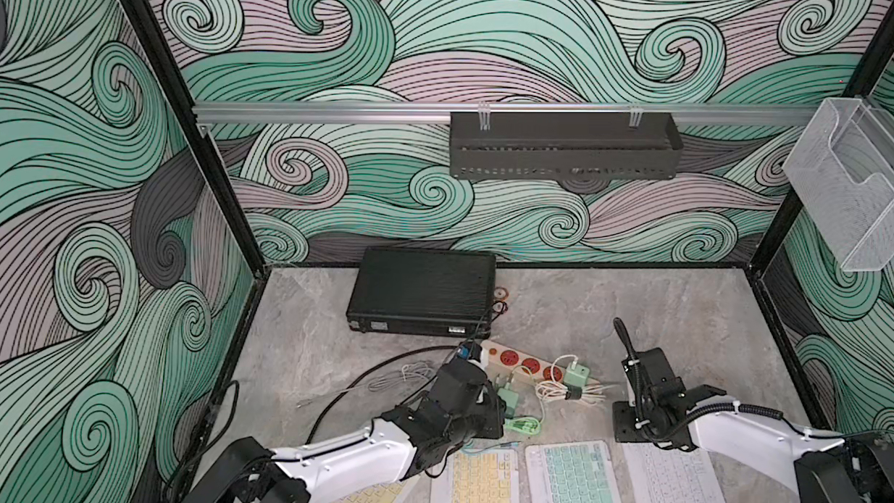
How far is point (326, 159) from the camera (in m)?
1.074
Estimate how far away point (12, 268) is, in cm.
62.8
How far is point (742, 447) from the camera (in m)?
0.579
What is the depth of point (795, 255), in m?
1.138
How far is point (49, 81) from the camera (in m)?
0.686
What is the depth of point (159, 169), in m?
0.909
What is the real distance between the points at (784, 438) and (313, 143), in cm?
93.5
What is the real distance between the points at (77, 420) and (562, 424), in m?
0.754
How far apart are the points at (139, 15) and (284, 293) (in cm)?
56.4
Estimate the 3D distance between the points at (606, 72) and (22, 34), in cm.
83.7
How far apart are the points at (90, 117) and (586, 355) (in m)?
0.916
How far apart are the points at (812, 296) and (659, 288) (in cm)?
30.1
